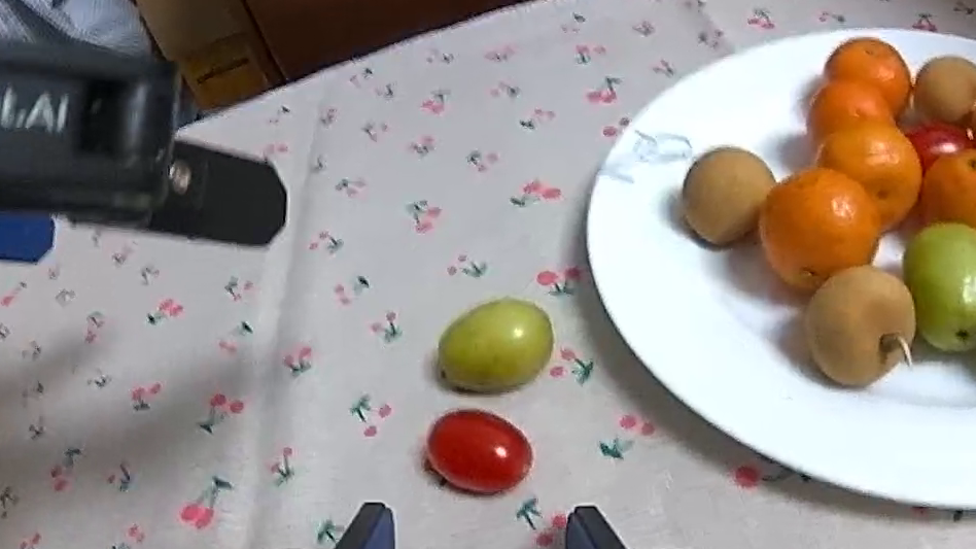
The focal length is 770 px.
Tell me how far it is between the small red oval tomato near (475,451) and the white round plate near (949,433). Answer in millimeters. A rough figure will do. ~114 millimeters
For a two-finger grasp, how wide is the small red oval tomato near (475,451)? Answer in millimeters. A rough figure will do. ~27 millimeters
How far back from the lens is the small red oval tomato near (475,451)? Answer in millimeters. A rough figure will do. ~185 millimeters
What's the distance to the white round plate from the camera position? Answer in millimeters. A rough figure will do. ~150 millimeters
